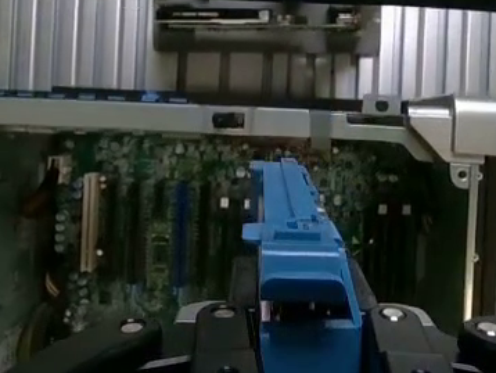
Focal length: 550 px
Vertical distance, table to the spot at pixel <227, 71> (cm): 0.0
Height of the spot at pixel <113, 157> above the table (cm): 1.6
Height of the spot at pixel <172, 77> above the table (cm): 0.0
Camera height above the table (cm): 50.4
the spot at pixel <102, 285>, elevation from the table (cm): 1.6
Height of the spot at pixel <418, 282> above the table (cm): 2.4
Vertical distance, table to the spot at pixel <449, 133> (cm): 16.7
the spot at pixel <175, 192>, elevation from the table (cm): 1.7
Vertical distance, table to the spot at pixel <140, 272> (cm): 1.8
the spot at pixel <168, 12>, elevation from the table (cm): 7.4
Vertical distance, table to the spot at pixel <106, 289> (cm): 1.6
